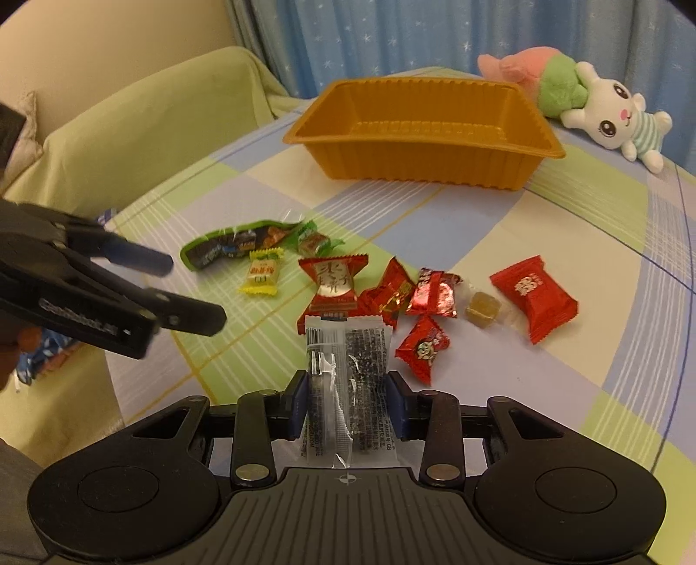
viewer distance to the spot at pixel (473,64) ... 24.2 inches
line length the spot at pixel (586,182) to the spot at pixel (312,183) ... 13.2 inches
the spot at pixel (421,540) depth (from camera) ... 1.6 inches
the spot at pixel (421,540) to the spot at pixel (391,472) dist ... 0.7 inches
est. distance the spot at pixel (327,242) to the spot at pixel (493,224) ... 6.0 inches
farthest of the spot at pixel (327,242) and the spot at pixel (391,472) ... The spot at pixel (327,242)
